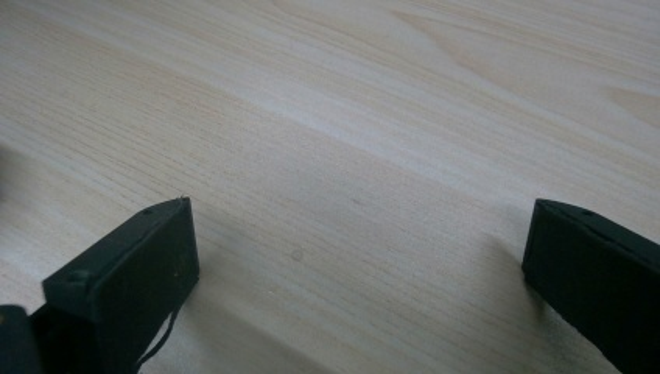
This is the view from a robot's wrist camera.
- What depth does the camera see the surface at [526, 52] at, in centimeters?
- 13.6 cm
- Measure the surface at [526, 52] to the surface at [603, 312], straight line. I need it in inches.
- 4.4 in
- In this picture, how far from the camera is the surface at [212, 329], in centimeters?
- 9.1 cm
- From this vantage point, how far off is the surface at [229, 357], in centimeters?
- 8.8 cm
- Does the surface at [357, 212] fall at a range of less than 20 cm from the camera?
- yes
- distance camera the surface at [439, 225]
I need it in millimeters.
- 104 mm
